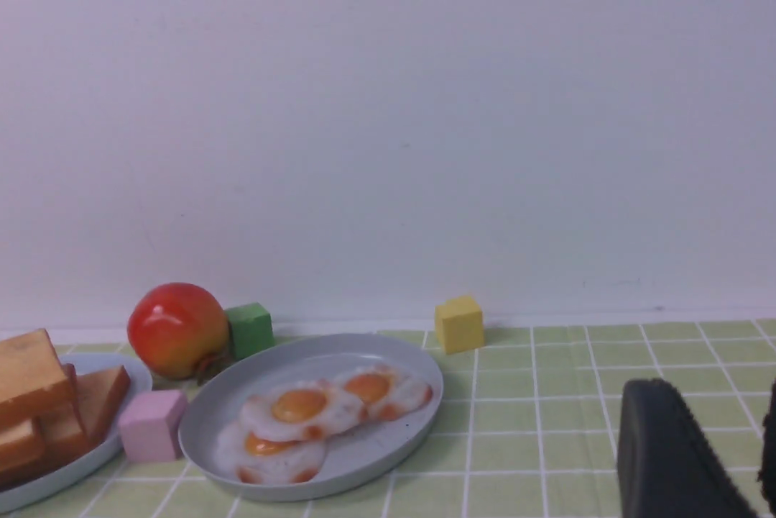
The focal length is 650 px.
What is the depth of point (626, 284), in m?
0.593
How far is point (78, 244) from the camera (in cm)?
62.2
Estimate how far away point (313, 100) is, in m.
0.550
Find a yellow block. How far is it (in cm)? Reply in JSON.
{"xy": [460, 315], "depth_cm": 54.3}
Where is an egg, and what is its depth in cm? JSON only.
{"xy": [268, 462], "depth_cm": 42.8}
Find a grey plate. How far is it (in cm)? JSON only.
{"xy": [373, 447], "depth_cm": 44.4}
